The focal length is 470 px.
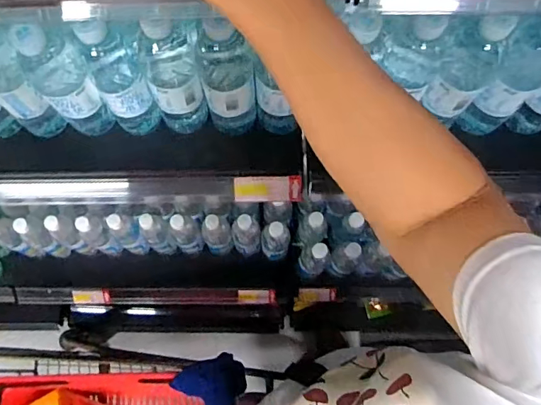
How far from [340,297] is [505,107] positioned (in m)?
0.639

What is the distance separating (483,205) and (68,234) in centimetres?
92.1

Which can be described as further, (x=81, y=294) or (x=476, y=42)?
(x=81, y=294)

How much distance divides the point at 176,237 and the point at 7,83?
585 millimetres

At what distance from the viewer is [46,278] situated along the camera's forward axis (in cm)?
134.6

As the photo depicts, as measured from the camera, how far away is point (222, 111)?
22.97 inches

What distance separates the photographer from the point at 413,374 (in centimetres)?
36.8

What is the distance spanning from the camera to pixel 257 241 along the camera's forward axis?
110.7 cm

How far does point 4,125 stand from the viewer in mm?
651

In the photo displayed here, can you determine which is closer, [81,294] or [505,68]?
[505,68]

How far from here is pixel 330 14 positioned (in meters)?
0.252

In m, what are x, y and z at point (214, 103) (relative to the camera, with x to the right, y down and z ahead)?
(-0.068, -0.120, 0.572)

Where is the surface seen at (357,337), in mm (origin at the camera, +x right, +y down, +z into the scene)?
(253, 397, 1406)

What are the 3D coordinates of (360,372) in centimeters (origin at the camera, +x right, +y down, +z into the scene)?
(8.3, 15.7, 44.2)

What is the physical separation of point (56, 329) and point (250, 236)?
0.757m

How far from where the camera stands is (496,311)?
280mm

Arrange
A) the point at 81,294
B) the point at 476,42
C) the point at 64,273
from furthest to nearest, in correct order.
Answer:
the point at 64,273 > the point at 81,294 > the point at 476,42

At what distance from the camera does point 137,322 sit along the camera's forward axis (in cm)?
143.6

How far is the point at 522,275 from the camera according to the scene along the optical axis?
0.914 ft

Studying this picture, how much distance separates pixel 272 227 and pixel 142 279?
0.587 m

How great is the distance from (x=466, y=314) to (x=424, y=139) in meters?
0.114

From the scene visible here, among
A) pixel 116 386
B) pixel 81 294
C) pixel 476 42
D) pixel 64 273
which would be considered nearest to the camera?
pixel 476 42

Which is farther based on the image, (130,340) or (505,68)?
(130,340)
